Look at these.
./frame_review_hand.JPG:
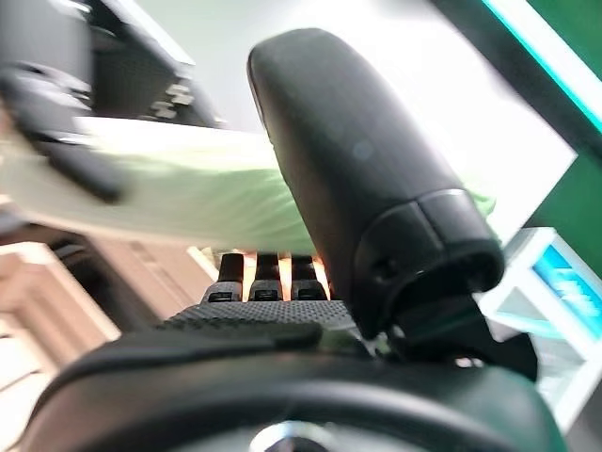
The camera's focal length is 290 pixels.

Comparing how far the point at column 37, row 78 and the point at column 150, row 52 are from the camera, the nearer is the point at column 37, row 78.
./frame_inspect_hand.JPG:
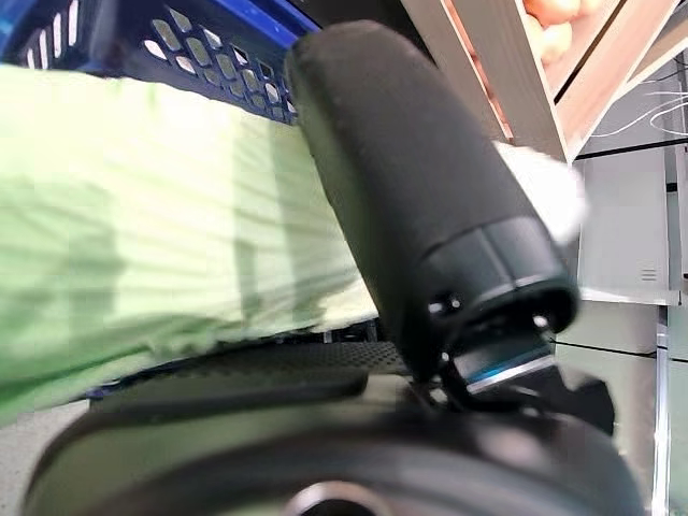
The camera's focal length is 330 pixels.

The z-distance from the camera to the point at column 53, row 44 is twenty-three centimetres.
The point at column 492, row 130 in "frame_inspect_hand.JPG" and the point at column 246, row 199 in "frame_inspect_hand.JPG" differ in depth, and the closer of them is the point at column 246, row 199 in "frame_inspect_hand.JPG".
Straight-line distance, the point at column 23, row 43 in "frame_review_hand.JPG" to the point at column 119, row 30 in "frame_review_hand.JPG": seven centimetres.
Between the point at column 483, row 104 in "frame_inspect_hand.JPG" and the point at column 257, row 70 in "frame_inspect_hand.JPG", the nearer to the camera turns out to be the point at column 257, row 70 in "frame_inspect_hand.JPG".
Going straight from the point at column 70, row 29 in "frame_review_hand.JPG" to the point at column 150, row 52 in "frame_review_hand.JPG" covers five centimetres.
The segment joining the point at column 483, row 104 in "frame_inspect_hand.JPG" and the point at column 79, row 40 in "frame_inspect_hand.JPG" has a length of forty-one centimetres.
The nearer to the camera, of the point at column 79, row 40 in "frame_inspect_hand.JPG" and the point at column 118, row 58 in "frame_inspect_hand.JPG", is the point at column 79, row 40 in "frame_inspect_hand.JPG".
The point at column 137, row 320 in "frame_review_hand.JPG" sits forty-six centimetres from the camera.
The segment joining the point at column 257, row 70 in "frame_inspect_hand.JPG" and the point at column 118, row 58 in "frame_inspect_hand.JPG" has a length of twelve centimetres.
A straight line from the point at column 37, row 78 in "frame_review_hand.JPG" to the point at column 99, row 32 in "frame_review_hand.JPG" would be seven centimetres long.
